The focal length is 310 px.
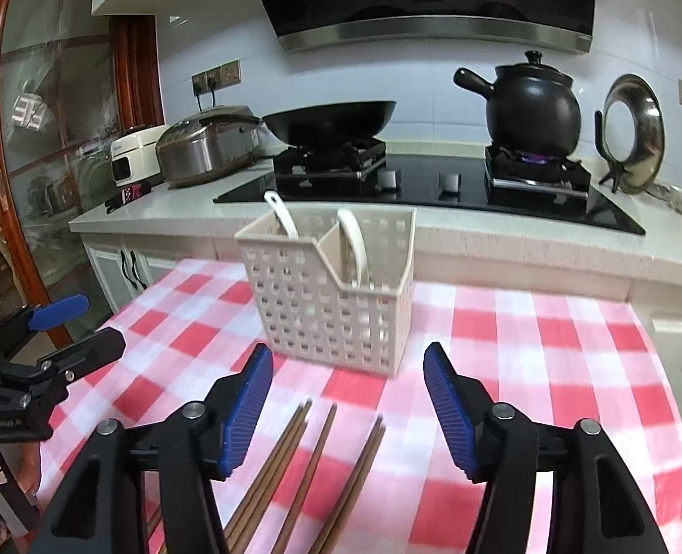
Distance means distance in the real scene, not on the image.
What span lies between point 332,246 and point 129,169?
40.18 inches

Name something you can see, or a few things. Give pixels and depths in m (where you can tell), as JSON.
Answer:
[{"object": "white counter", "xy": [497, 243], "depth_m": 0.353}, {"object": "black clay pot", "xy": [532, 107], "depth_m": 0.425}, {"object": "steel pot", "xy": [204, 143], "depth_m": 0.745}, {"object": "wok", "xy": [330, 122], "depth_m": 0.562}, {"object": "rack", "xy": [600, 135]}]

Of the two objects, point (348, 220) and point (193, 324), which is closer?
point (348, 220)

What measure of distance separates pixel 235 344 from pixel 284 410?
12.4 centimetres

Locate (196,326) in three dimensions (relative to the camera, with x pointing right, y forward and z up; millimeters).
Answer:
(-200, 397, -69)

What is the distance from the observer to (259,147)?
1040 millimetres

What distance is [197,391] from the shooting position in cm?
29.6

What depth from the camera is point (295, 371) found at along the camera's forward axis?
1.038 feet

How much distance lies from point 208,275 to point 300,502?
43.4 cm

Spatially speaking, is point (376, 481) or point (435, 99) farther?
point (435, 99)

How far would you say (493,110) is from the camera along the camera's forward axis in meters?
0.50

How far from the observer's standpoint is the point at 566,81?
381mm

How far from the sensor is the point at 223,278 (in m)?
0.51

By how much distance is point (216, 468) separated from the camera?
6.3 cm

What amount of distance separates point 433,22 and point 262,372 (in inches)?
35.05

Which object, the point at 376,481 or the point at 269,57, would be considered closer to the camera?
the point at 376,481

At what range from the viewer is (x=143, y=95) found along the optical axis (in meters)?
1.04

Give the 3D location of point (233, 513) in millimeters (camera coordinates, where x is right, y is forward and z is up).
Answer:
(-83, 178, -181)
